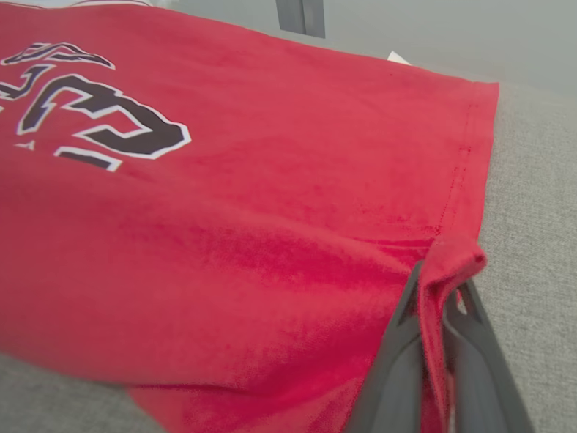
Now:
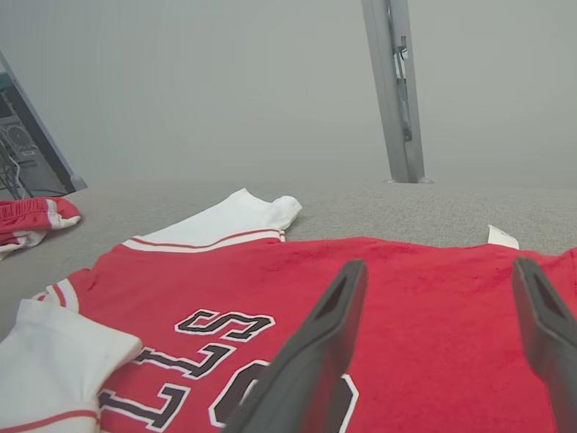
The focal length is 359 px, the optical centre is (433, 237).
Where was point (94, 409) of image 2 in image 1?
out of view
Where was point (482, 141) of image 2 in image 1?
[404, 5]
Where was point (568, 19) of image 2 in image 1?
out of view
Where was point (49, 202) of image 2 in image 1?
out of view
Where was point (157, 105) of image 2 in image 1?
out of view
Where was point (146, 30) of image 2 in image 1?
out of view
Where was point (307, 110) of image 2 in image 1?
out of view
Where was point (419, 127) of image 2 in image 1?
out of view
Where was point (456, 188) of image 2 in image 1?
[338, 44]
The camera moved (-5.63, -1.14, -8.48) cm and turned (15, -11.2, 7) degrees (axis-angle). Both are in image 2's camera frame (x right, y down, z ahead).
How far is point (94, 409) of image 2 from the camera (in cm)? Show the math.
Same point in image 1: out of view, so can't triangulate
Depth ≈ 18.2 cm
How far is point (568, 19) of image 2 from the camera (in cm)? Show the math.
Same point in image 1: out of view, so can't triangulate
Depth ≈ 53.1 cm
